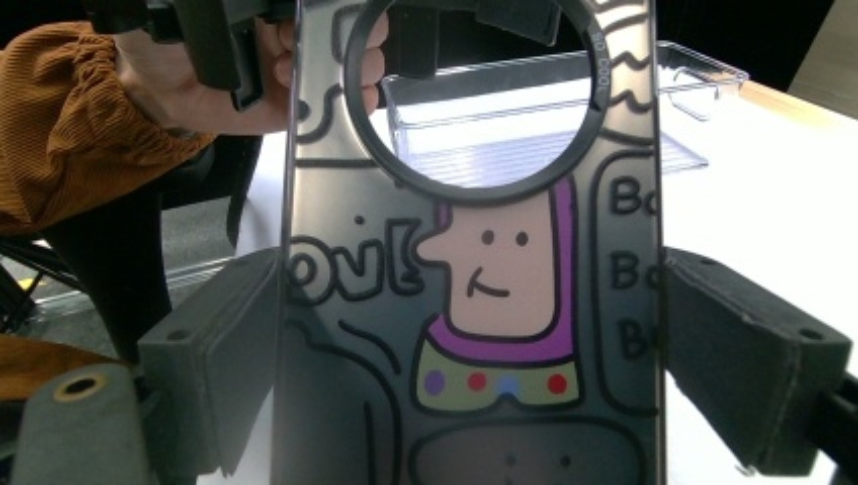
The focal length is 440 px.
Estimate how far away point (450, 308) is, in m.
0.077
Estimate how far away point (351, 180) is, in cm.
7.9
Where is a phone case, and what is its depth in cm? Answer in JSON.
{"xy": [472, 368], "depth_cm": 7.5}
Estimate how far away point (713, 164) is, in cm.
35.5
